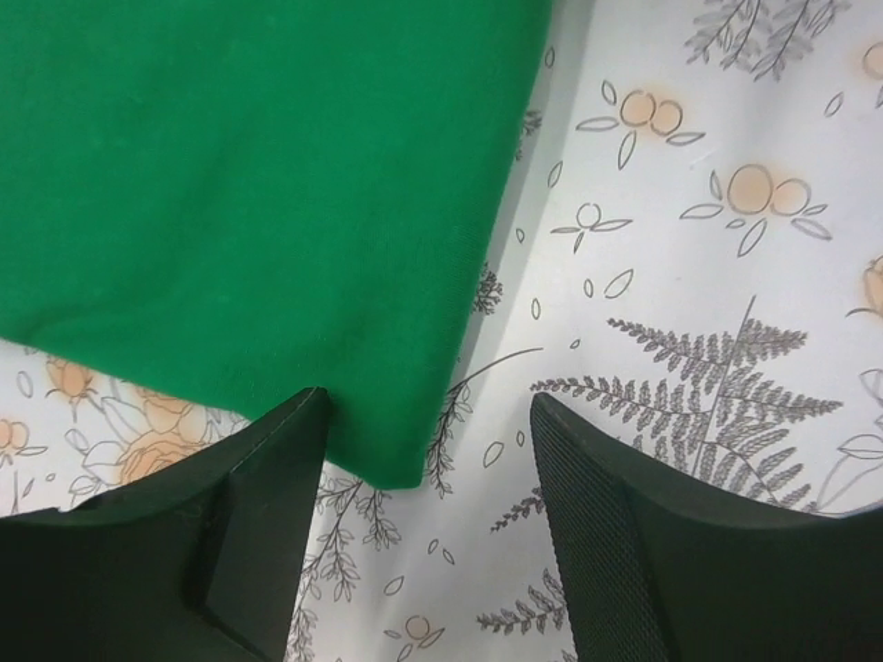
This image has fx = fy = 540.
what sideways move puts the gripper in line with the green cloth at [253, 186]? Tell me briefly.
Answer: Probably 5.0 cm to the left.
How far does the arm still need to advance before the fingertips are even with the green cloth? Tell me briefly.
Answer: Approximately 5.1 cm.
